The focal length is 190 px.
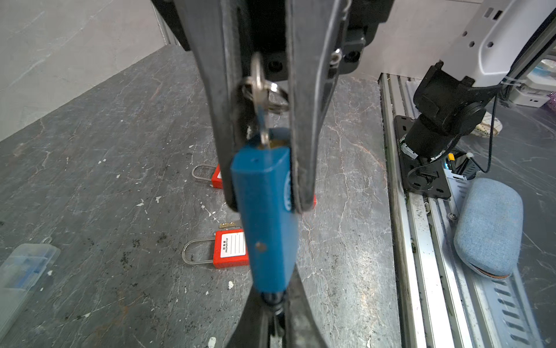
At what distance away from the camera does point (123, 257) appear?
0.249 m

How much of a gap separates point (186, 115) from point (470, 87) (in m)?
0.488

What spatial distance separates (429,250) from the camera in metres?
0.269

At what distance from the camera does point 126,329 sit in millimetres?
206

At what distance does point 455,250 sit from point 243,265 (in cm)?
28.7

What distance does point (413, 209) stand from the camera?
308mm

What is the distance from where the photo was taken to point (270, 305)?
69 millimetres

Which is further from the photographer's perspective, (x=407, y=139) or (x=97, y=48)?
(x=97, y=48)

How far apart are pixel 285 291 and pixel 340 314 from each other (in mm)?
197

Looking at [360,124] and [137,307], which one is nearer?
[137,307]

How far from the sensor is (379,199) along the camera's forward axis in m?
0.317

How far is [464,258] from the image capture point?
24.5cm

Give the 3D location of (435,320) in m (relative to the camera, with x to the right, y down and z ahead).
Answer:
(0.179, 0.165, 0.221)

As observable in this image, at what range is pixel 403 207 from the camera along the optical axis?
1.018 ft

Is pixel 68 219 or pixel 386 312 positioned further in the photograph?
pixel 68 219

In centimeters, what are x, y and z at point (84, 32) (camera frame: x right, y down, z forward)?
(-46.6, -29.5, 46.7)

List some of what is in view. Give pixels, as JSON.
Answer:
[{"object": "blocky blue padlock", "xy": [264, 217]}, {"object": "steel key", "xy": [278, 295]}]

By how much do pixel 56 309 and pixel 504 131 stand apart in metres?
0.811
